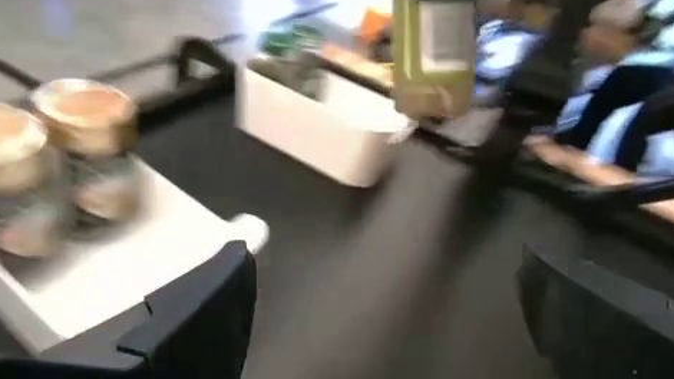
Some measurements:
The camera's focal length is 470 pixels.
The estimated depth of the point at (79, 247) from the camera is 0.361 m.
The real-world distance between the point at (359, 243) and the point at (134, 233) is approximately 0.205 m.
Between the point at (359, 243) and the point at (159, 283), the one that comes first in depth is the point at (159, 283).
The distance between the lens and the point at (134, 233) is 0.383 m.
The z-distance from the camera to the point at (202, 25) is 3.094 m.
The distance between the lens and the point at (187, 343) is 0.069 m.
The camera is separated from the point at (330, 273) by 0.421 m.
